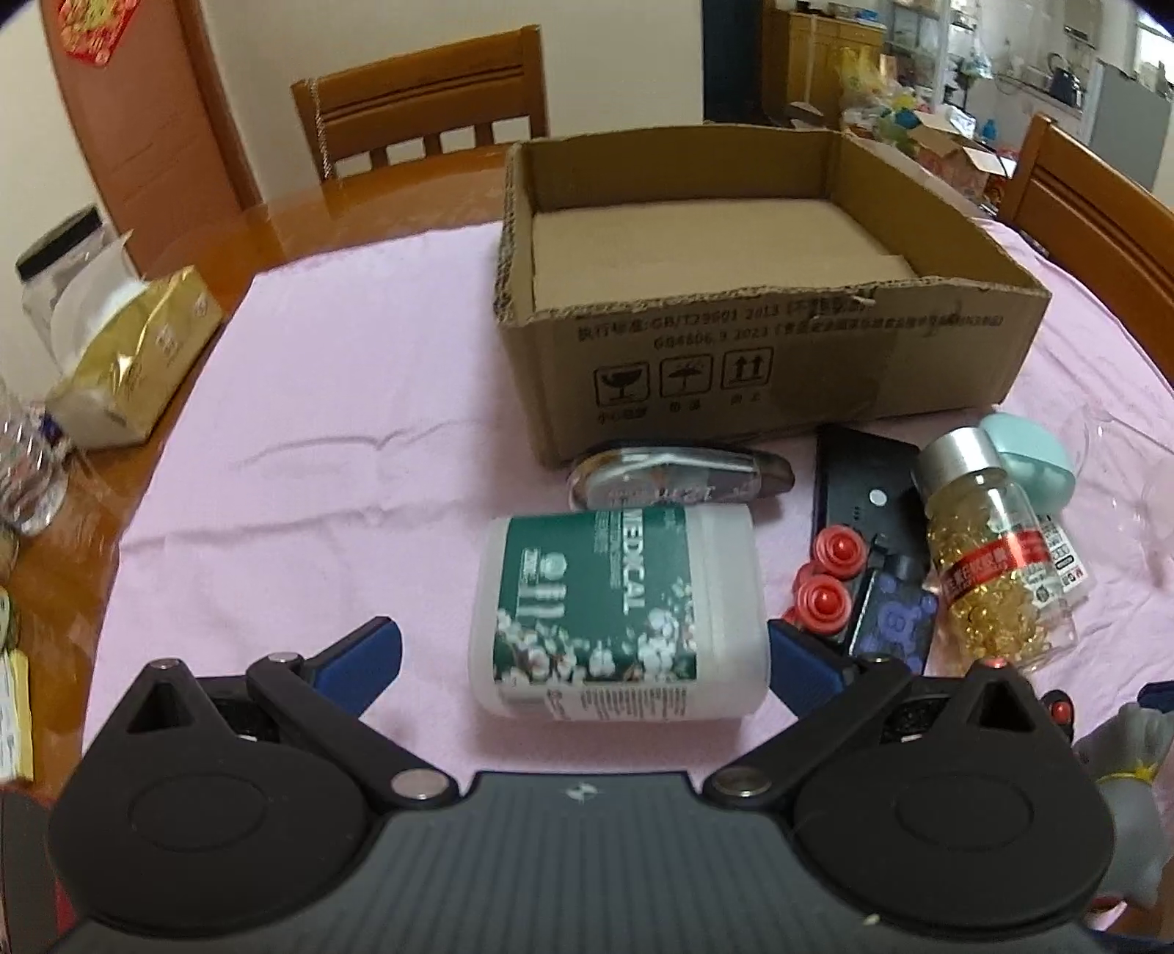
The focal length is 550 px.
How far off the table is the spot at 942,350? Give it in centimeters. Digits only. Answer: 4.6
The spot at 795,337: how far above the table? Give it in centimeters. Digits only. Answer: 5.7
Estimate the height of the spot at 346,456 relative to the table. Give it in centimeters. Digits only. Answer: 0.0
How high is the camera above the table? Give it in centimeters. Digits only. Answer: 17.5
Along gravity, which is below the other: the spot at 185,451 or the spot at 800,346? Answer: spot at 185,451
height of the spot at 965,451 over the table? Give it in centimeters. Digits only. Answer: 4.1
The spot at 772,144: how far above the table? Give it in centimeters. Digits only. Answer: 5.6
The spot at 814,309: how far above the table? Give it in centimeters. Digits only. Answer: 6.8
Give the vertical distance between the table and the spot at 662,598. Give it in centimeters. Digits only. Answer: 4.0
